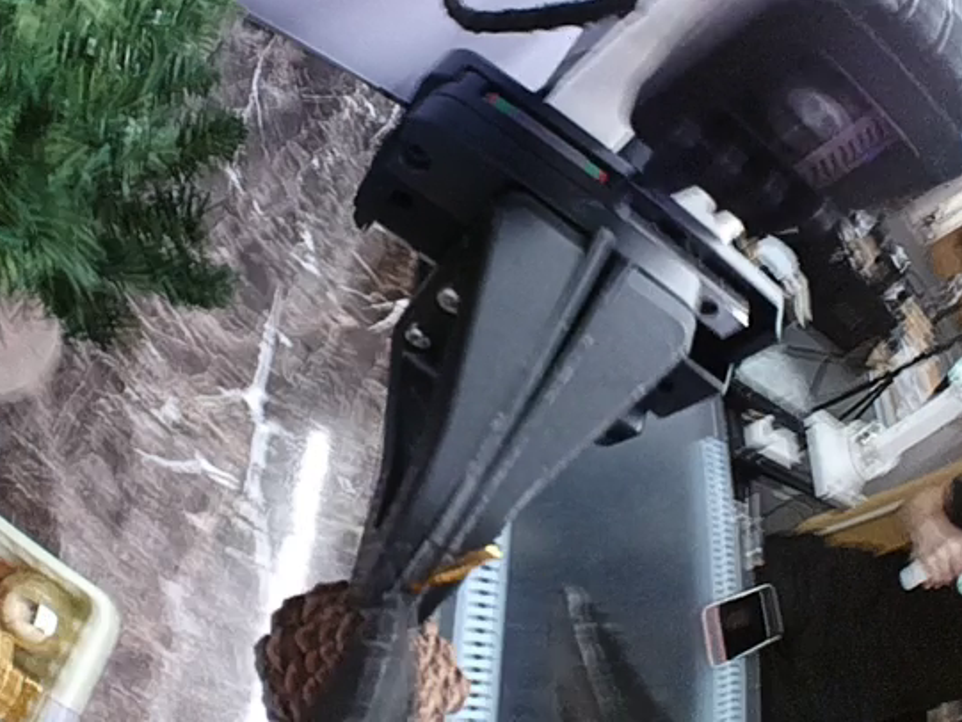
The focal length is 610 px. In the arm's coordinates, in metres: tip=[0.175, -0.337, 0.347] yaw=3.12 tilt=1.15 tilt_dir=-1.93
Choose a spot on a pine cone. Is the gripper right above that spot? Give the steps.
Pine cone: at (310, 660)
Going straight down, the gripper lands at: (169, 637)
Error right in the picture ≈ -0.030 m, after correcting for the viewing angle (in raw pixels, the point is right of the landing spot)
Error up in the picture ≈ -0.009 m
Picture right, in the arm's axes = (cos(yaw), sin(yaw)) = (cos(3.12), sin(3.12)) = (-1.000, 0.022)
Picture up, in the arm's axes = (-sin(yaw), cos(yaw)) = (-0.022, -1.000)
Move = error right × picture right + error up × picture up = -0.030 × (-1.000, 0.022) + (-0.009) × (-0.022, -1.000) = (0.030, 0.008) m
Goal = tip + move = (0.175, -0.337) + (0.030, 0.008) = (0.205, -0.329) m
Length of the move = √(0.030² + 0.008²) = 0.031 m
Lined up (within 0.02 m)? 0.031 ≥ 0.02, so no
